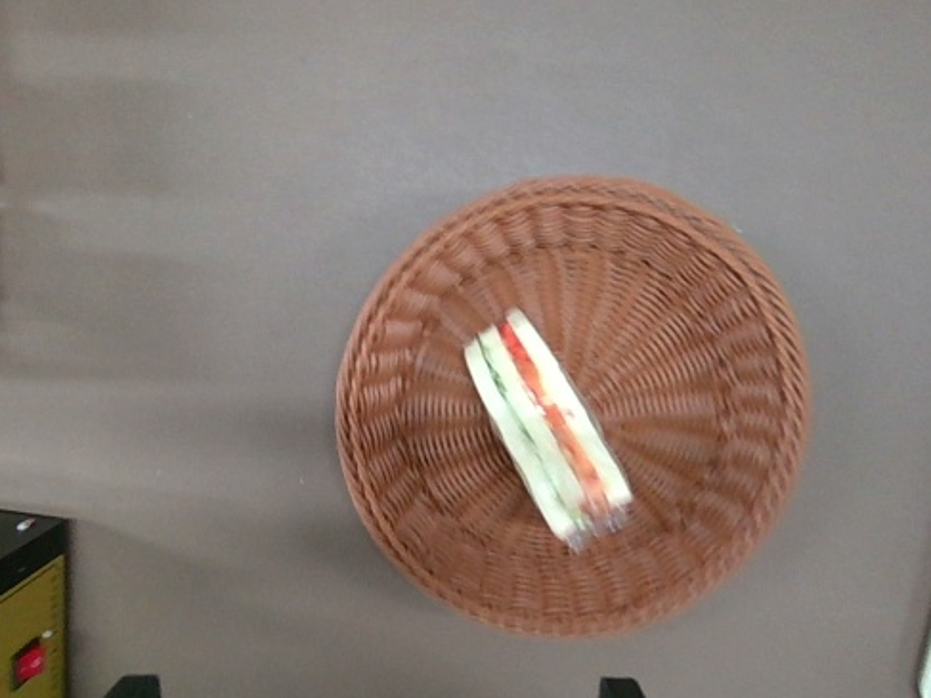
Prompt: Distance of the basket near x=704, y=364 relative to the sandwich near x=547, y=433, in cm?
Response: 13.9

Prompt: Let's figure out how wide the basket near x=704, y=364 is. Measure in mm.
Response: 292

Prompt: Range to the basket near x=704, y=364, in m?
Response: 0.493

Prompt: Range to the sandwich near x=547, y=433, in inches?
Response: 16.8

